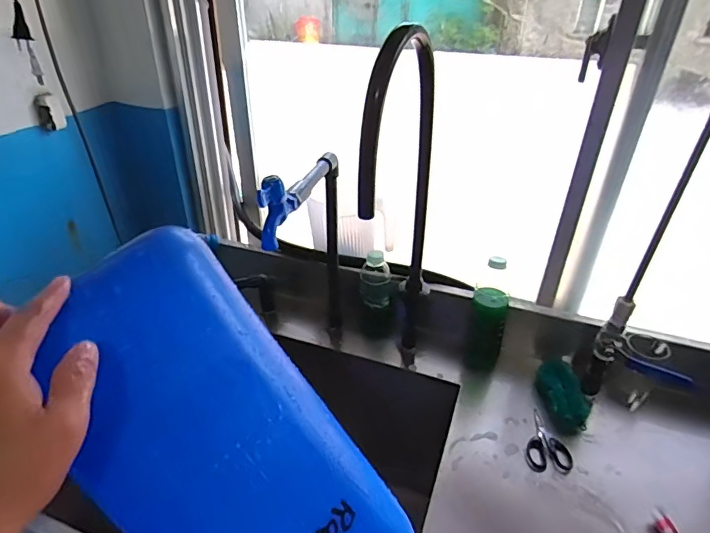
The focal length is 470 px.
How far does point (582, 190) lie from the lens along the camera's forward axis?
784mm

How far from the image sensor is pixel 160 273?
345 mm

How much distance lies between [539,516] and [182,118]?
92.9 cm

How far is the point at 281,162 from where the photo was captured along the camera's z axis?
1.036 m

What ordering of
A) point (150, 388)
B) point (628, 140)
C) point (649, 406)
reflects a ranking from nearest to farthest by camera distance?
point (150, 388) < point (628, 140) < point (649, 406)

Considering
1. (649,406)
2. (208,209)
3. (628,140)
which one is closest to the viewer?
(628,140)

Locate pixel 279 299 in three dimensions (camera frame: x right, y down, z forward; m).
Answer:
(-0.160, 0.069, 0.991)

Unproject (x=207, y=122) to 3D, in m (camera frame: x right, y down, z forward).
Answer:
(-0.320, -0.313, 1.017)

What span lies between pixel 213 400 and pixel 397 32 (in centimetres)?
39.9

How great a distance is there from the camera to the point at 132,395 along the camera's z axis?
1.038 ft

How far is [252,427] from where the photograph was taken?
0.354m

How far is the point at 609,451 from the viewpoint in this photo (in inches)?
32.82

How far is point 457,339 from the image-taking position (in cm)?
88.5

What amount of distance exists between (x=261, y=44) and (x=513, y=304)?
68.7 centimetres

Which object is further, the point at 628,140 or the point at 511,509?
the point at 628,140

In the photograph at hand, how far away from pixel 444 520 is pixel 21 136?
91.4cm

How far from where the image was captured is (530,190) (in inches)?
33.68

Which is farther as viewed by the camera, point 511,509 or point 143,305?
point 511,509

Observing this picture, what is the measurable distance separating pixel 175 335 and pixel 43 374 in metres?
0.098

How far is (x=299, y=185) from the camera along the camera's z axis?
2.129ft

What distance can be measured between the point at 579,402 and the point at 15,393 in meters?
0.759

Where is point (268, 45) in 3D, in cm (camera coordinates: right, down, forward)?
(-16.8, -42.9, 90.9)

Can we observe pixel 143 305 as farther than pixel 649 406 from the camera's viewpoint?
No
